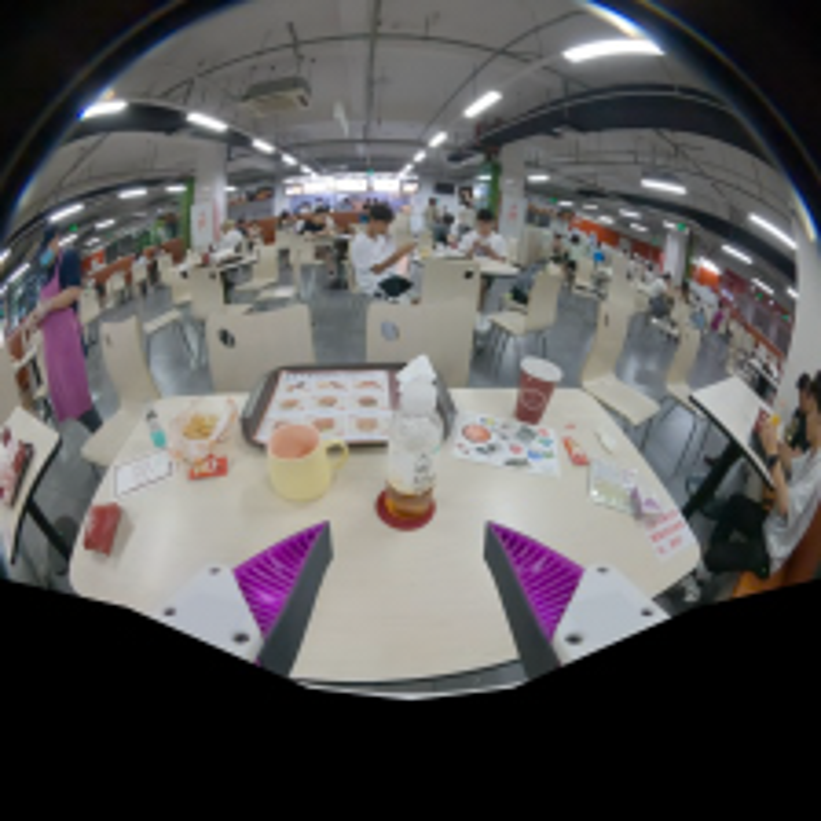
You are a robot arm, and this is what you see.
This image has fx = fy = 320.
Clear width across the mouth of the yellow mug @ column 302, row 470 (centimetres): 8
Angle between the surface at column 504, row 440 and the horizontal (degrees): 1
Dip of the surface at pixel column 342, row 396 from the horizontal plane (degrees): 1
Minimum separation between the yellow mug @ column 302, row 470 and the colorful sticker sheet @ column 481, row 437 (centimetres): 21
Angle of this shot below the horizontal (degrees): 36
